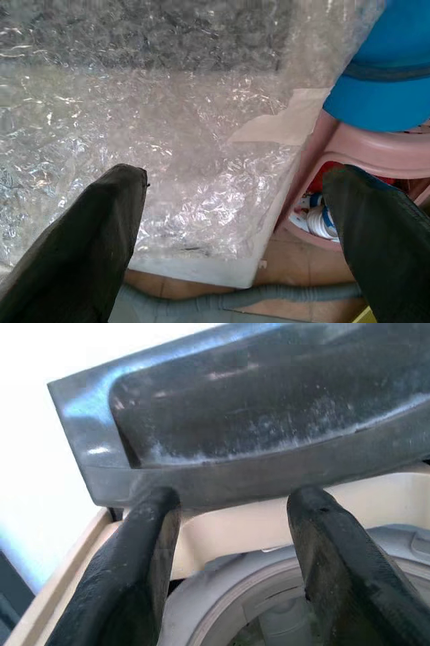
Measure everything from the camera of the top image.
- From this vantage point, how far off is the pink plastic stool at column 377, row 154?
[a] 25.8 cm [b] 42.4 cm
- [b]
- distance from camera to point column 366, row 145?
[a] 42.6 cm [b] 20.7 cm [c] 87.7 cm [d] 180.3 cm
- [a]
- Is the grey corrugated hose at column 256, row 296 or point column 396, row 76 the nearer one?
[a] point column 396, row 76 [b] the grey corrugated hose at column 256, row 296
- [a]
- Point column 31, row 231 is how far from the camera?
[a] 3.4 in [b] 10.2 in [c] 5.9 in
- [c]
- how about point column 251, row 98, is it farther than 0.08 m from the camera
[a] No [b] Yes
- [b]
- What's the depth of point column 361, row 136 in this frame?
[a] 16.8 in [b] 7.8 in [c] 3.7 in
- [a]
